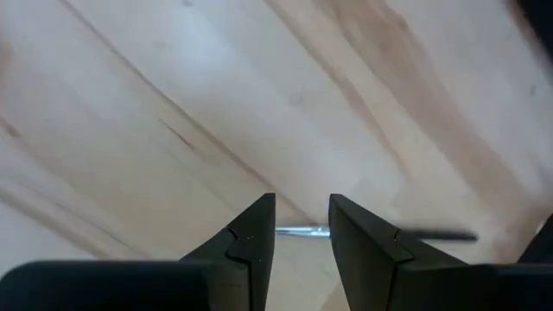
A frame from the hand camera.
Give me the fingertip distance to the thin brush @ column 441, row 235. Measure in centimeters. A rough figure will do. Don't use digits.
Eleven centimetres
